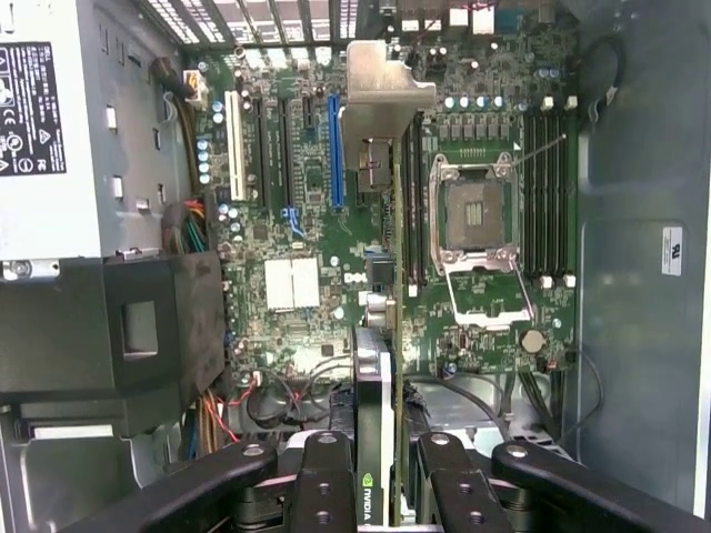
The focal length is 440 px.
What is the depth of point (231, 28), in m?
0.323
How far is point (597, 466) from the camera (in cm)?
36.7
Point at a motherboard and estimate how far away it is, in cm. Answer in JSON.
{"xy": [484, 160], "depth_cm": 37.0}
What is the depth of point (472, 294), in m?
0.383
